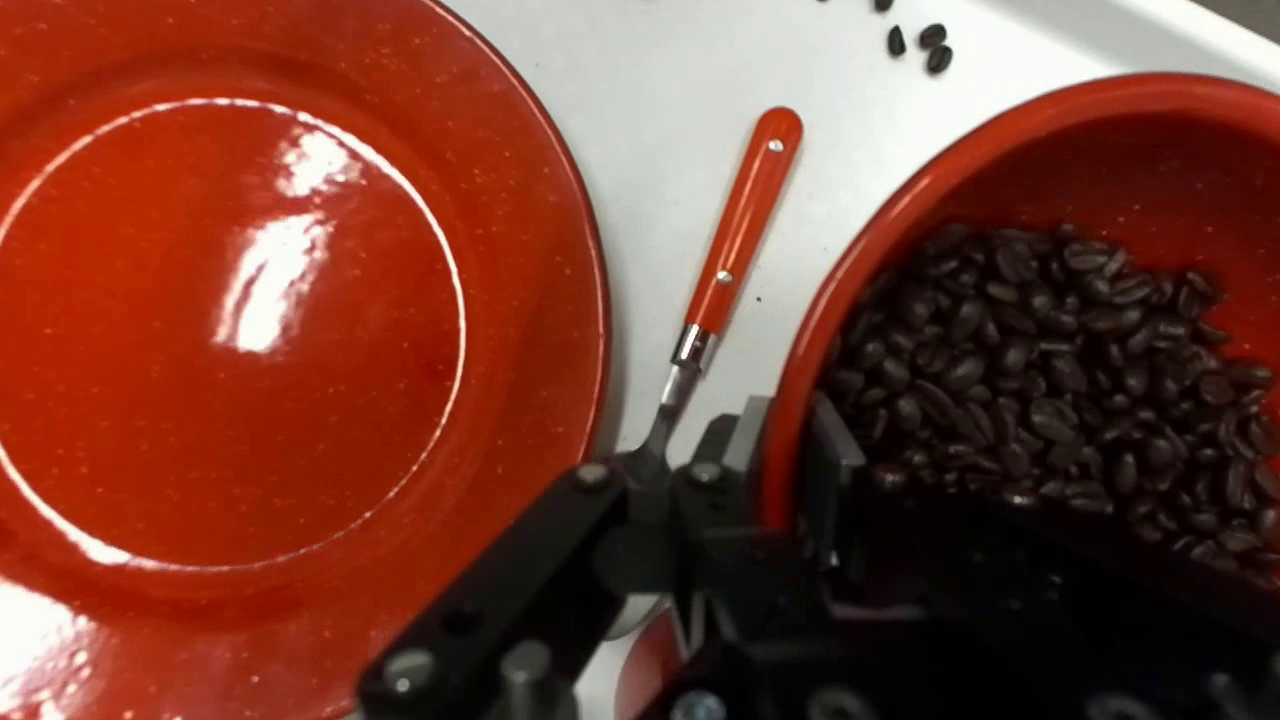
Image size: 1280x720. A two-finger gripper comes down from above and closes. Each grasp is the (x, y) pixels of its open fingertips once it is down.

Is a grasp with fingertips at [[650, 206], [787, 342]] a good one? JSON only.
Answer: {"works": true}

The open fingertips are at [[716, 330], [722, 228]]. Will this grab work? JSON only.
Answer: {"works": false, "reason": "too_narrow"}

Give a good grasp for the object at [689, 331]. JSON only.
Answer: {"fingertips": [[672, 260], [766, 298]]}

